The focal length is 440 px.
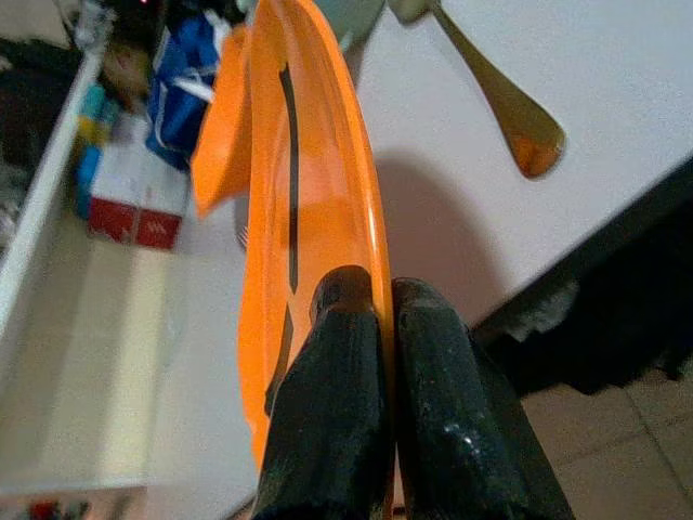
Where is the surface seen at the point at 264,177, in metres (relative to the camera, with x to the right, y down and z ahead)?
(-0.046, -0.042, 0.244)

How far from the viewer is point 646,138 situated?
0.416ft

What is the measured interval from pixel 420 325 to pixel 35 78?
3.666ft

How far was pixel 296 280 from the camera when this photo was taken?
199mm

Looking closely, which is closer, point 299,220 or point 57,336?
point 299,220

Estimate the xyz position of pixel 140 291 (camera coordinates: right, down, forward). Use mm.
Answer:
(-436, 82, 923)

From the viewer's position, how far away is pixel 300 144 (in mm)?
186

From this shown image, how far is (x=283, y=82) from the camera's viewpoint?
198mm

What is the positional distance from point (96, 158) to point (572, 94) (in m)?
0.96

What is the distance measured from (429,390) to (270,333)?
0.652ft

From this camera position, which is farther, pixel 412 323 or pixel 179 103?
pixel 179 103

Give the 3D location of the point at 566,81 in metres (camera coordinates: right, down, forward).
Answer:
(0.077, -0.060, 0.153)

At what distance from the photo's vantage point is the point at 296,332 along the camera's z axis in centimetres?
19.9

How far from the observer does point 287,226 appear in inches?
8.24

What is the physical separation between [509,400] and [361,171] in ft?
0.16

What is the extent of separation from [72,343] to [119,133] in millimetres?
463

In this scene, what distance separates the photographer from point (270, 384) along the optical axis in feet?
0.80

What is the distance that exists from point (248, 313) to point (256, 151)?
100 mm

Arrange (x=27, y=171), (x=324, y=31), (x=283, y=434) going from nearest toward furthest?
1. (x=283, y=434)
2. (x=324, y=31)
3. (x=27, y=171)

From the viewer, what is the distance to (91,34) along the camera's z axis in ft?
3.22

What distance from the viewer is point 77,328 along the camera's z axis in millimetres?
842

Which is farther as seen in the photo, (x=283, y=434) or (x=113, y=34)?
(x=113, y=34)

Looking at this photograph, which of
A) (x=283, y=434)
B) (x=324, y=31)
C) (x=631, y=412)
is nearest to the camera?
(x=283, y=434)
